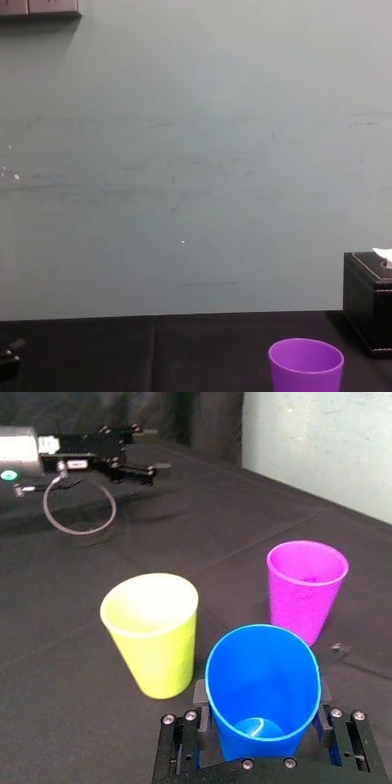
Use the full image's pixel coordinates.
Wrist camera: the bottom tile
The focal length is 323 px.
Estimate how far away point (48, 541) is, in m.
0.434
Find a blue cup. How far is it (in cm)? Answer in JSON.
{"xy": [261, 690], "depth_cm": 19.4}
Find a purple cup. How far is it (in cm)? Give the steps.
Position in the image: (306, 589)
Edge pixels: (268, 572), (333, 601)
Span in pixels = √((333 − 268)² + (601 − 572)²) = 71 px
Physical span ≈ 5.7 cm
Depth = focal length × physical span / span in pixels = 323 × 5.7 / 71 = 25.9 cm
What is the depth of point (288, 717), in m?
0.190
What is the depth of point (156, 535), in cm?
45.0
